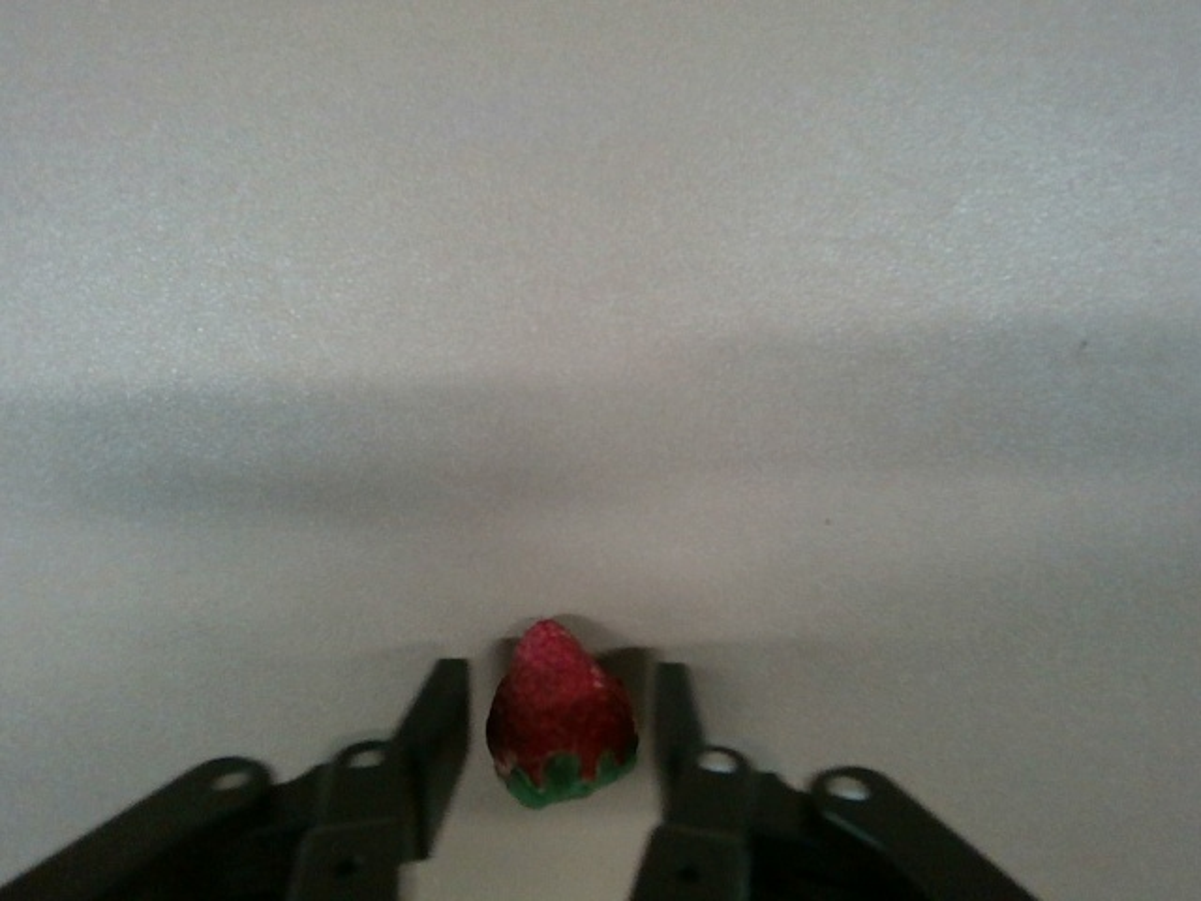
<question>How wide should I open the fingers to get around the strawberry (millimeters)?</question>
<answer>30 millimeters</answer>
